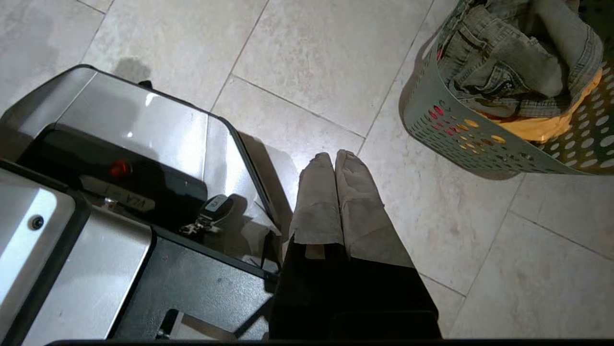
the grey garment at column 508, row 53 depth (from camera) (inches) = 19.4
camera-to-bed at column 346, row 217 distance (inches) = bed not found
